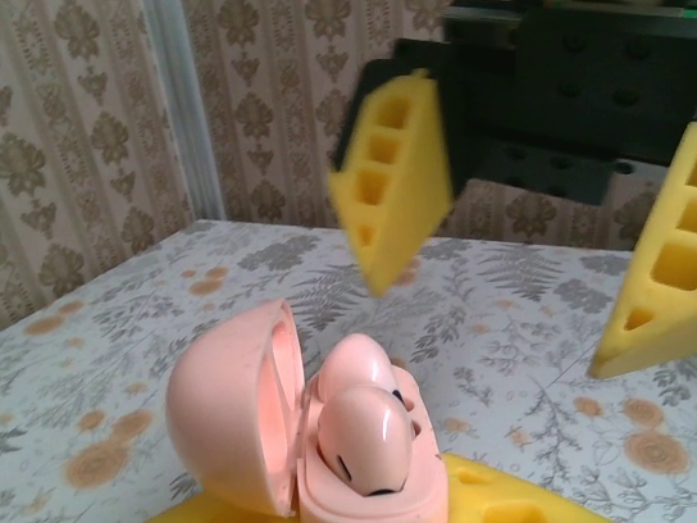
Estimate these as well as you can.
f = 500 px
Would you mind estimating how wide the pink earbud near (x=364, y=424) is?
About 0.5 in.
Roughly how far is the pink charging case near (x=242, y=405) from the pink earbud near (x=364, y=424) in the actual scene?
About 0.6 in.
